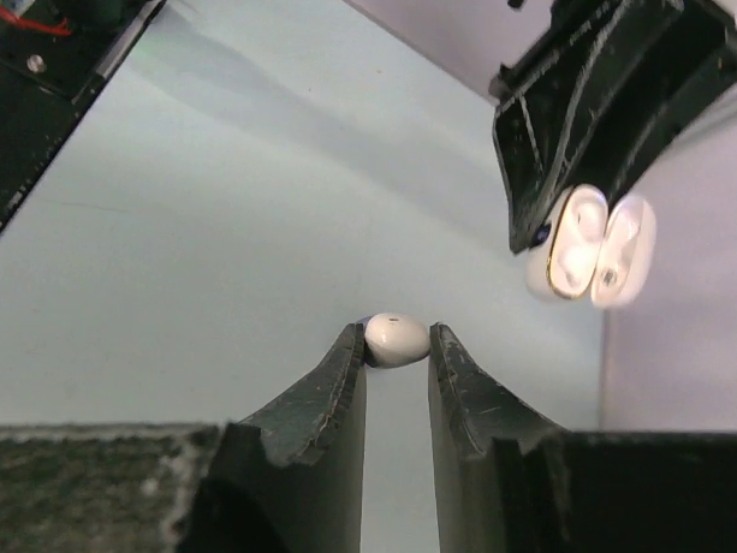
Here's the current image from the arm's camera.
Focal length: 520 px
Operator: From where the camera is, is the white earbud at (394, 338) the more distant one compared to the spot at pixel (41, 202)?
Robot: nope
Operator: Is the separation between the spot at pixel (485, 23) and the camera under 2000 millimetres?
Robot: yep
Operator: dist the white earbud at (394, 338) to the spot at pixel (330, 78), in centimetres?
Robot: About 58.8 centimetres apart.
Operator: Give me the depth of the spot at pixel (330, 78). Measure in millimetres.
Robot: That's 652 millimetres.
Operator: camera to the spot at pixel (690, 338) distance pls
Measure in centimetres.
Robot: About 65.2 centimetres from the camera.
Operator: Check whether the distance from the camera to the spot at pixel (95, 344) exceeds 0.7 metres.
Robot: nope
